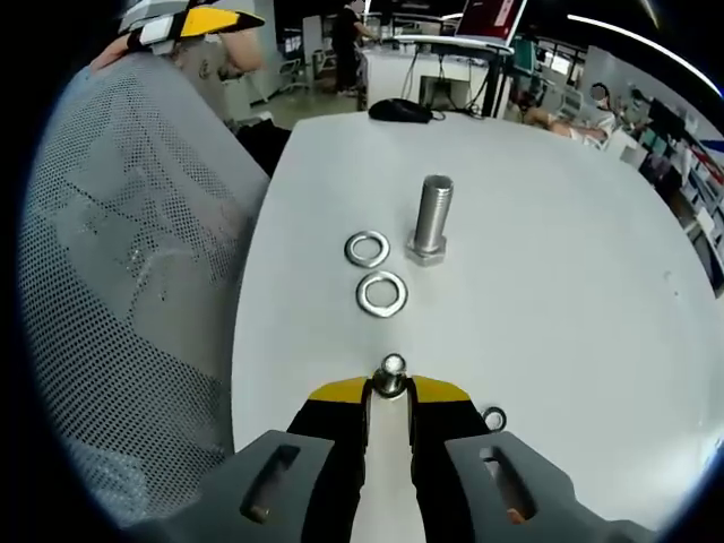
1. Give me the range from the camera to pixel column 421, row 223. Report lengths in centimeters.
15.8 centimeters
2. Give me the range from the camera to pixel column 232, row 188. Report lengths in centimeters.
21.5 centimeters
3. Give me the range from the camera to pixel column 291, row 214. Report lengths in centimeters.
21.6 centimeters
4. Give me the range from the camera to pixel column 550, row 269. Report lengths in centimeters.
18.1 centimeters
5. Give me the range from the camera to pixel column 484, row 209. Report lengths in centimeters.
22.2 centimeters
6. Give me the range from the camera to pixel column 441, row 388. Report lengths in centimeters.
9.3 centimeters
